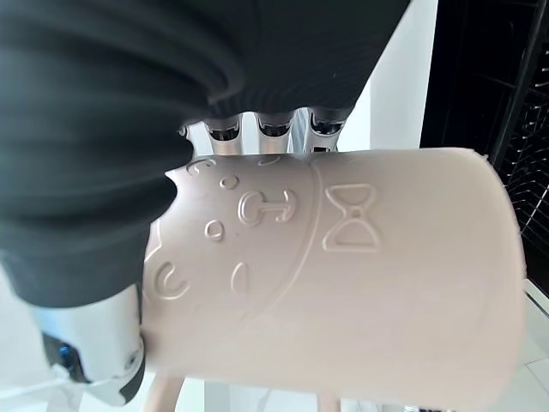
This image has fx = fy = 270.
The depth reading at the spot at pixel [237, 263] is 0.085 m.
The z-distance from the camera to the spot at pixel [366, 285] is 0.079 m.
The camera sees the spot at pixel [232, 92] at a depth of 0.071 m.
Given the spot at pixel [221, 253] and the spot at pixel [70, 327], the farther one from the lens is the spot at pixel [221, 253].
